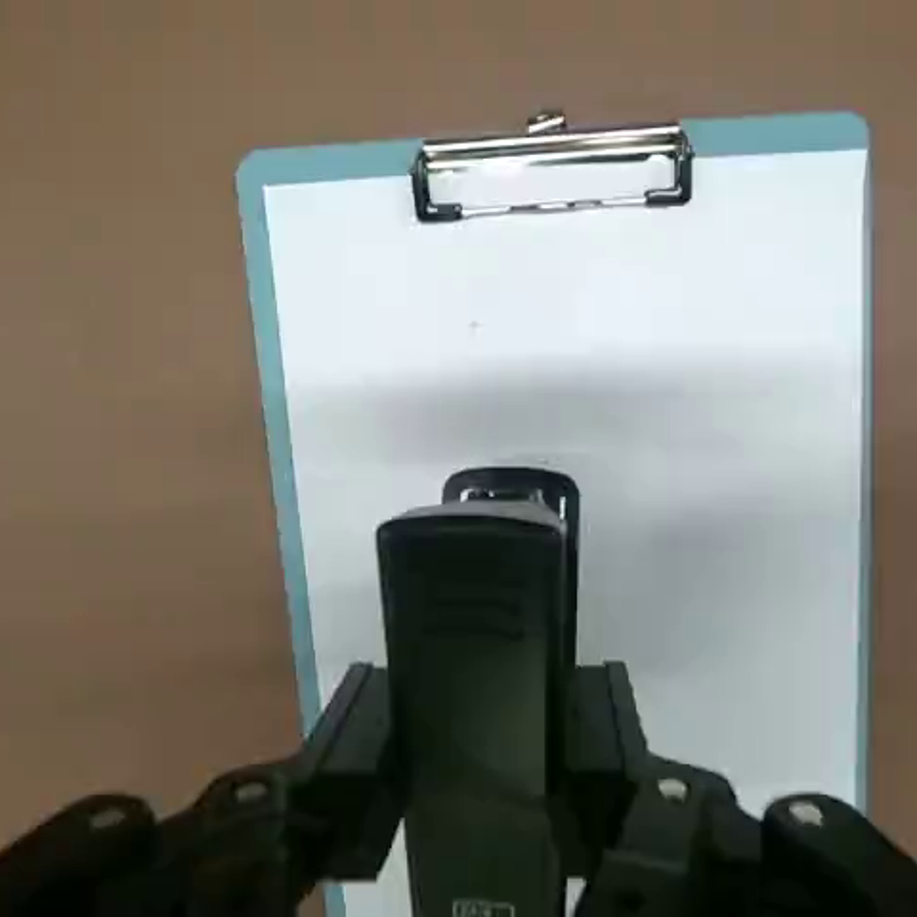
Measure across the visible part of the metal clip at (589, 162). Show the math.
True span ~ 9.6 cm
Opposite edges: (411, 174), (693, 155)
Apparent span = sqrt((693 - 411)**2 + (174 - 155)**2) = 283 px
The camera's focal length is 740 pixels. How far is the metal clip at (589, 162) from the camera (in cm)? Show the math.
Distance from the camera = focal length * true span / apparent span = 740 * 9.6 / 283 = 25.1 cm
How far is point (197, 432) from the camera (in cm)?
27.2
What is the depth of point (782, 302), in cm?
26.4
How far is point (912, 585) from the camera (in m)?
0.282
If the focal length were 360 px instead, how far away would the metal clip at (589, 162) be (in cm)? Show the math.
Distance from the camera = focal length * true span / apparent span = 360 * 9.6 / 283 = 12.2 cm
